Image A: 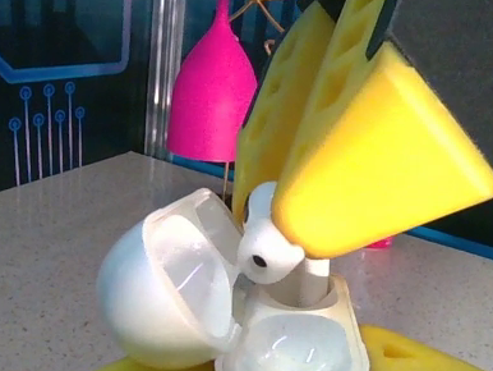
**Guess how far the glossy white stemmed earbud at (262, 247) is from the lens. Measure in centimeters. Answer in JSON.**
{"estimate_cm": 9.2}

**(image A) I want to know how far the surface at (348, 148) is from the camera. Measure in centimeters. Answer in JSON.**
{"estimate_cm": 8.5}

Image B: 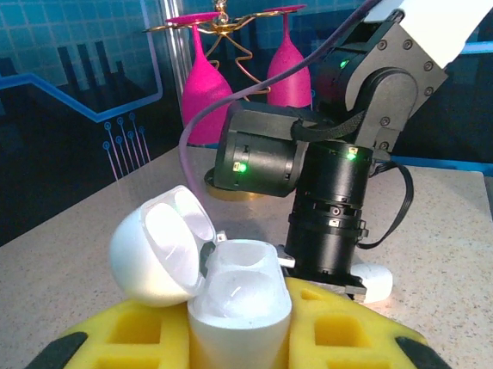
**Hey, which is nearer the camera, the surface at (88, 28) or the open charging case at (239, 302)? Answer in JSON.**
{"estimate": "open charging case at (239, 302)"}

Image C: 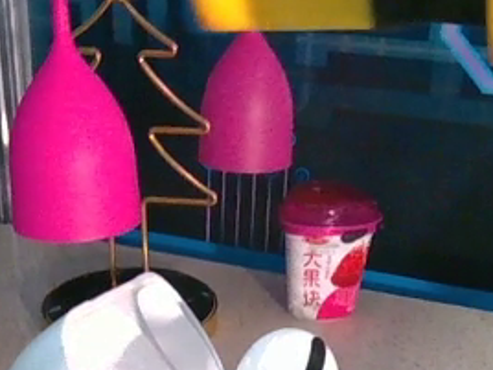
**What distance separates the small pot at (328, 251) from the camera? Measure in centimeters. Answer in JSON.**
{"estimate_cm": 62.2}

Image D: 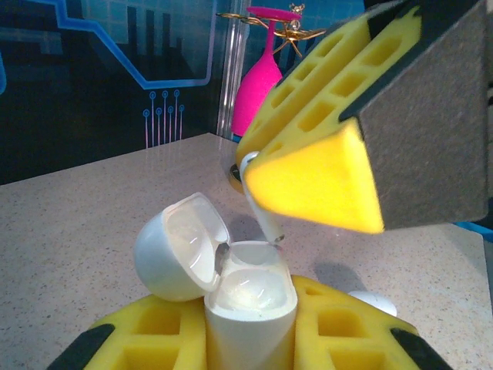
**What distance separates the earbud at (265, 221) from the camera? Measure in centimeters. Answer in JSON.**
{"estimate_cm": 9.9}

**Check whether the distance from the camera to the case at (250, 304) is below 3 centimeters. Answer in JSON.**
{"estimate": false}

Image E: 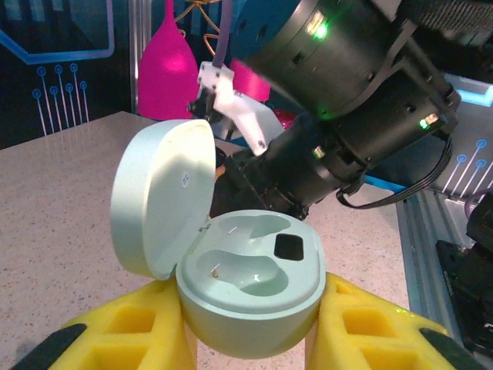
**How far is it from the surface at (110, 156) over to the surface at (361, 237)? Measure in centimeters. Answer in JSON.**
{"estimate_cm": 47.6}

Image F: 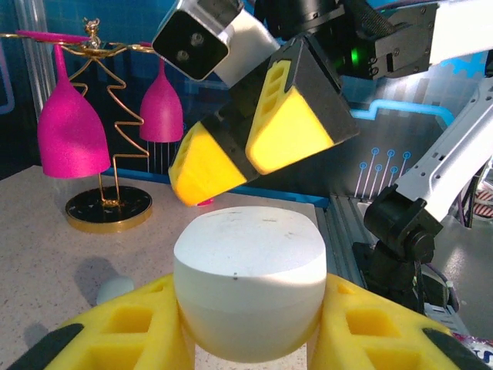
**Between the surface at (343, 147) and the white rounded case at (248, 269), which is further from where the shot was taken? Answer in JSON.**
{"estimate": "surface at (343, 147)"}

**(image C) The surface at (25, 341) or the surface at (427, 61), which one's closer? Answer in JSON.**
{"estimate": "surface at (25, 341)"}

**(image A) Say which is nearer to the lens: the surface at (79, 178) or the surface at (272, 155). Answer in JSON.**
{"estimate": "surface at (272, 155)"}

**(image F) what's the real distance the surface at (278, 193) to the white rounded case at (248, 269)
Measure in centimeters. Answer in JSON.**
{"estimate_cm": 69.8}

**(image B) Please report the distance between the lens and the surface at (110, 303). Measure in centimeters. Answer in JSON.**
{"estimate_cm": 41.0}

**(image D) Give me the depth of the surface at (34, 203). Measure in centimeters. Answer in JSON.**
{"estimate_cm": 46.1}

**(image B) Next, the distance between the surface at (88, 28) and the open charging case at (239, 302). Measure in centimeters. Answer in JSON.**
{"estimate_cm": 74.9}

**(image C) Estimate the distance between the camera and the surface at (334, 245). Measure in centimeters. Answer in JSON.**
{"estimate_cm": 62.0}

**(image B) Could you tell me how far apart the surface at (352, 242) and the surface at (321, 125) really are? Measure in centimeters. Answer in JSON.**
{"estimate_cm": 9.8}

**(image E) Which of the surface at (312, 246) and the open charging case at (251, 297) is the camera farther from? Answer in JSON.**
{"estimate": "surface at (312, 246)"}

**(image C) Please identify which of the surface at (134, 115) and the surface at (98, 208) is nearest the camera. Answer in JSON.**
{"estimate": "surface at (98, 208)"}

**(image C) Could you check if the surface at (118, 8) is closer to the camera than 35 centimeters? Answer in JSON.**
{"estimate": false}

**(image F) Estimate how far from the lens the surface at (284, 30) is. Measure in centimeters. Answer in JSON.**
{"estimate_cm": 23.8}

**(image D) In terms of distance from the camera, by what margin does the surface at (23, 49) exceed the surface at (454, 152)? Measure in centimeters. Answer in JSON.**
{"estimate_cm": 38.5}

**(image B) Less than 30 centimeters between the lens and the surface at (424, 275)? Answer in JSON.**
{"estimate": false}

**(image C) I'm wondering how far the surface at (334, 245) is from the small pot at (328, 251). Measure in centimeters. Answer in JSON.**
{"estimate_cm": 0.7}

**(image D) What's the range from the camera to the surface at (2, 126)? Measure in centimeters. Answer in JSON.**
{"estimate_cm": 46.9}

